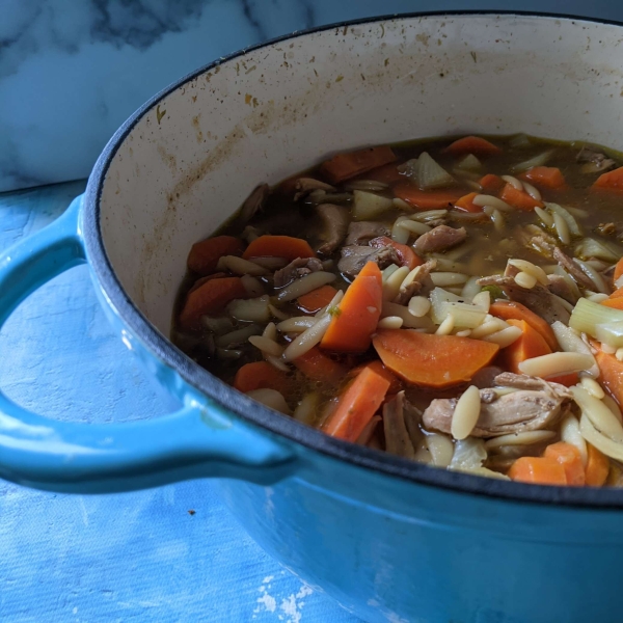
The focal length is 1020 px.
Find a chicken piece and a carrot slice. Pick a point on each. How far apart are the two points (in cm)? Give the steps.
Chicken piece: at (507, 407), depth ≈ 27.5 cm
Carrot slice: at (432, 356), depth ≈ 29.2 cm
Gap across the image ≈ 2.2 cm
Depth gap = 29.2 - 27.5 = 1.7 cm
Total distance = sqrt(gap across the image^2 + depth gap^2) = sqrt(2.2^2 + 1.7^2) = 2.8 cm
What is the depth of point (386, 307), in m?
0.31
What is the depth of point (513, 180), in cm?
37.9
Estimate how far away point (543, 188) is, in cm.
38.2
